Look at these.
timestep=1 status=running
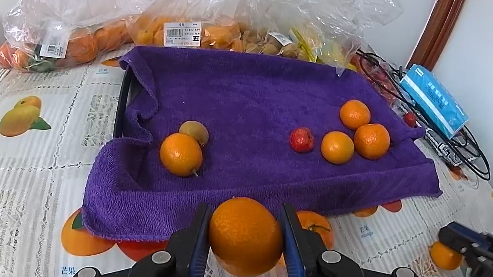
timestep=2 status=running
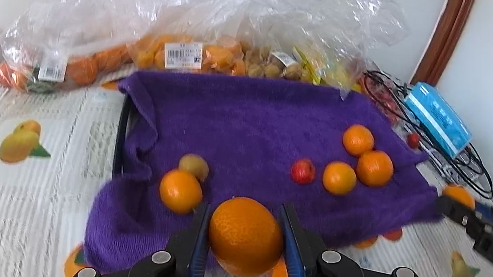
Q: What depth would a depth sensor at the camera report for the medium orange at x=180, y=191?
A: 177 mm.
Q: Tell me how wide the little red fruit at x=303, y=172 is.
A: 25 mm.
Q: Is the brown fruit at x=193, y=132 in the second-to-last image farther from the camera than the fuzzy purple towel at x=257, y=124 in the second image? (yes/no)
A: No.
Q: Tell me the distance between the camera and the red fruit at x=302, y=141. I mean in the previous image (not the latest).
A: 237 mm.
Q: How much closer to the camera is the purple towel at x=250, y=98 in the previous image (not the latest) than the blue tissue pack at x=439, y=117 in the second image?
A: 69 mm.
